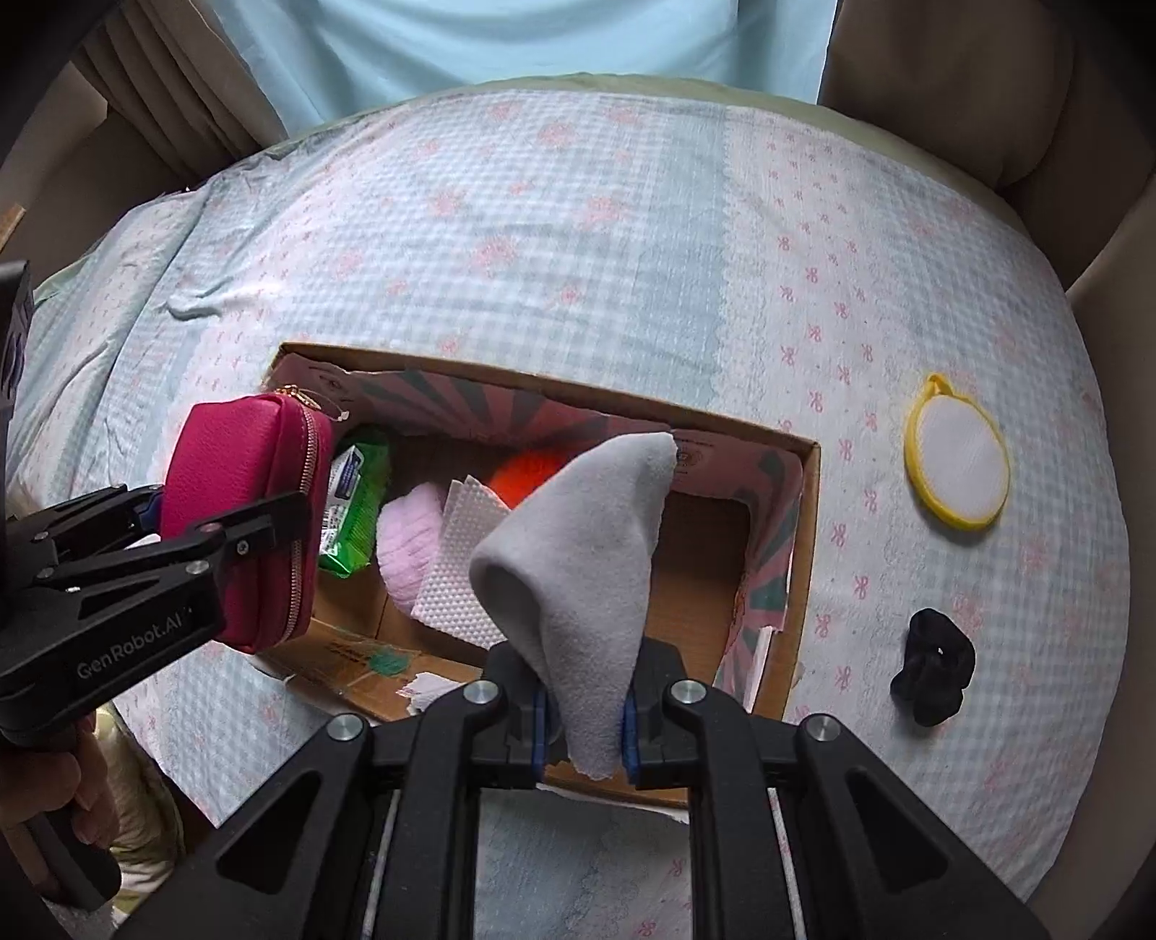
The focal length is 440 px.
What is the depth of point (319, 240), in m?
0.394
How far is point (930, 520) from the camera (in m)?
0.246
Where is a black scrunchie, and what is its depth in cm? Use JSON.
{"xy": [937, 670], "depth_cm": 19.0}
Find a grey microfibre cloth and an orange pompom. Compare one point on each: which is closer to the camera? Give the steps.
Grey microfibre cloth: pixel (560, 575), depth ≈ 8.1 cm
Orange pompom: pixel (527, 468), depth ≈ 22.9 cm
Depths: 8.1 < 22.9
Answer: grey microfibre cloth
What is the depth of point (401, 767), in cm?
6.1
